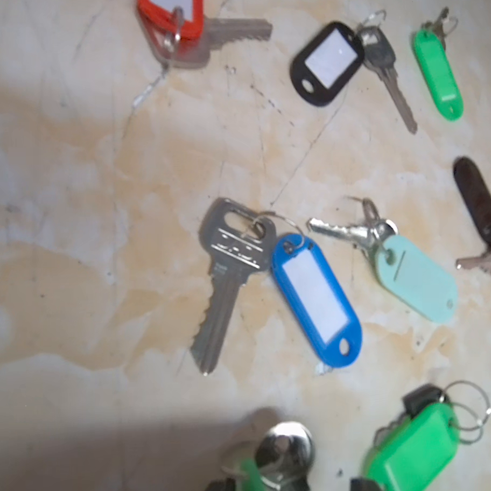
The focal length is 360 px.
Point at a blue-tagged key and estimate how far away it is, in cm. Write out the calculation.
Location: (300, 269)
Opposite edges: (282, 236), (351, 362)
Span in the image = sqrt((351 - 282)**2 + (362 - 236)**2) = 144 px
Physical span ~ 4.9 cm
Depth = focal length * physical span / span in the image = 360 * 4.9 / 144 = 12.3 cm
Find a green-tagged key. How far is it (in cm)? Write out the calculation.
Location: (429, 39)
Opposite edges: (429, 23), (445, 117)
Span in the image = sqrt((445 - 429)**2 + (117 - 23)**2) = 95 px
Physical span ~ 5.6 cm
Depth = focal length * physical span / span in the image = 360 * 5.6 / 95 = 21.2 cm
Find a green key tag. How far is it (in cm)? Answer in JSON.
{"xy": [411, 276], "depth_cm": 15.8}
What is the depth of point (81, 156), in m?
0.104
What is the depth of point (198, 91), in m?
0.127
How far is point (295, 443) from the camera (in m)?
0.116
